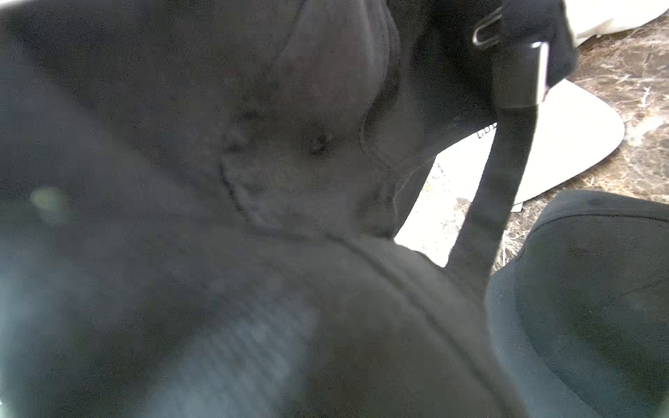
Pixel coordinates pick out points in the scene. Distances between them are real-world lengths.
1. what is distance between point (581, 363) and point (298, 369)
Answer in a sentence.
From point (581, 363) to point (298, 369) it is 23.2 cm.
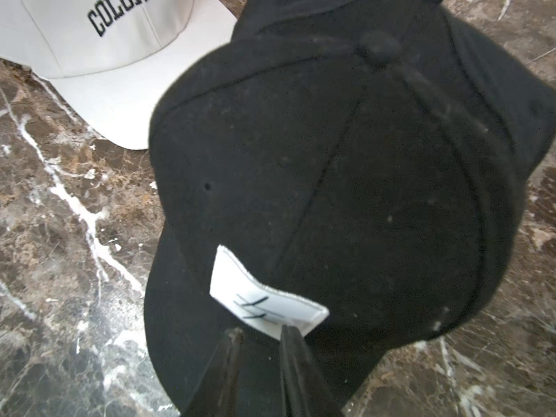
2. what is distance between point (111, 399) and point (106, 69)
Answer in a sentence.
From point (111, 399) to point (106, 69) it is 25.2 cm.
